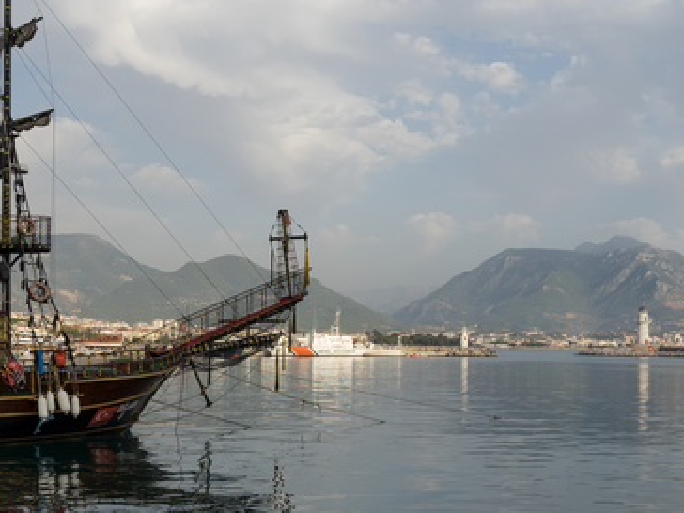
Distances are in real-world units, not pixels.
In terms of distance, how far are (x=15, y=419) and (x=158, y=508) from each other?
1590 centimetres

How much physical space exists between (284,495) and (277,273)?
1529 cm

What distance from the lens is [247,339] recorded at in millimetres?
48065

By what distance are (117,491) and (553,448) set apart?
17.1 metres

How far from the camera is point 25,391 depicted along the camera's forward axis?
43140 mm

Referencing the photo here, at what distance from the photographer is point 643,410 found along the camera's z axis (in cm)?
6723

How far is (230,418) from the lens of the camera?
61.5 m

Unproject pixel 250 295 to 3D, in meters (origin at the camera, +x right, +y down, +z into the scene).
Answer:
(-3.28, 1.55, 48.57)

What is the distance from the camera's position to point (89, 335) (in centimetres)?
6938

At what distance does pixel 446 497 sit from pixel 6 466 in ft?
46.6

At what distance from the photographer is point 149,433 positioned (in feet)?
171

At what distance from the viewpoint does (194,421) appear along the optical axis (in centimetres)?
5931

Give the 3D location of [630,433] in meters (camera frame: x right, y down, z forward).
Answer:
(12.17, 7.46, 49.64)

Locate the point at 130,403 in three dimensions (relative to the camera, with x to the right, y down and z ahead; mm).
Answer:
(-7528, 5463, 47223)

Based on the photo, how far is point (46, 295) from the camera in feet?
152

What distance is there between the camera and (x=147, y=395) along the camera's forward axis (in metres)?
48.2
